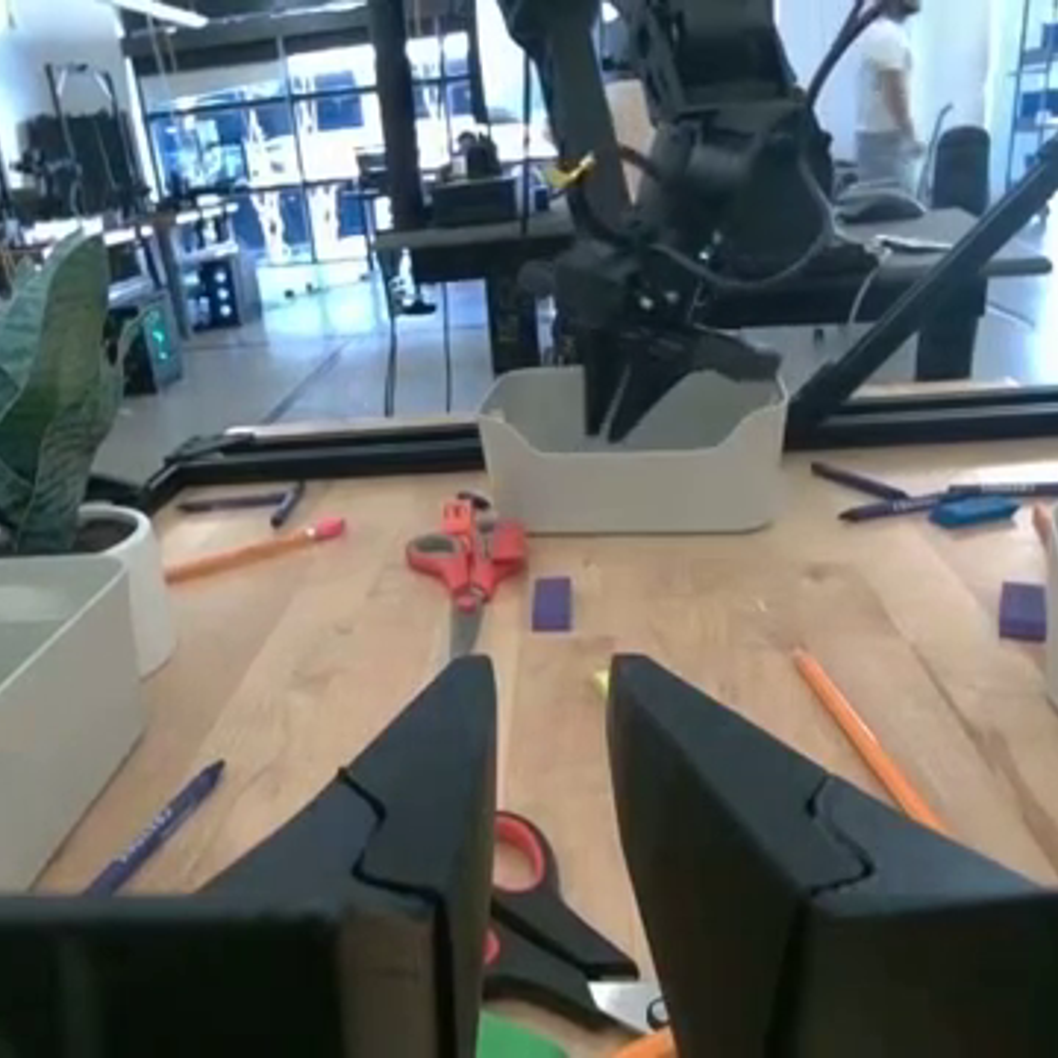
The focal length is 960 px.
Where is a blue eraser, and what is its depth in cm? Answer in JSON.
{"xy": [991, 509], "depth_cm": 57.9}
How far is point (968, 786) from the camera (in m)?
0.351
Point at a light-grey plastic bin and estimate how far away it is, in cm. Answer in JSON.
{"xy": [683, 480], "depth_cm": 56.3}
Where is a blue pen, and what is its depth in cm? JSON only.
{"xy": [180, 809], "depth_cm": 38.5}
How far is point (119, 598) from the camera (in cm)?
41.8
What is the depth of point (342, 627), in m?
0.526
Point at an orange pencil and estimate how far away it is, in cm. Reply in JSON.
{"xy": [330, 527], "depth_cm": 65.8}
